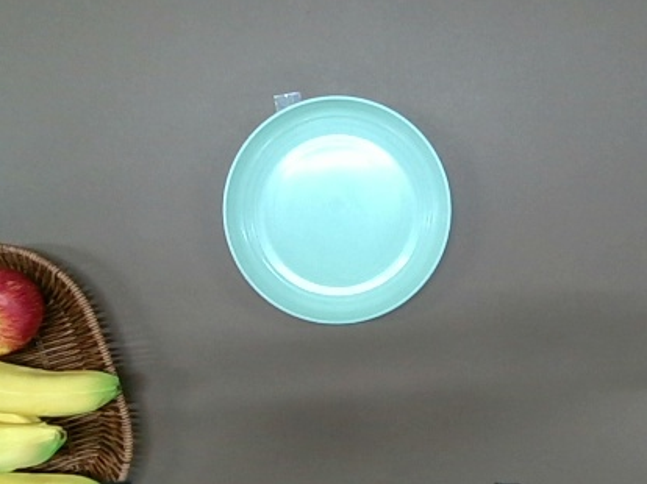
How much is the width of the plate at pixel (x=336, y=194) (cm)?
19.8
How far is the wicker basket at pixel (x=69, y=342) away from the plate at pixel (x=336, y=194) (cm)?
28.1
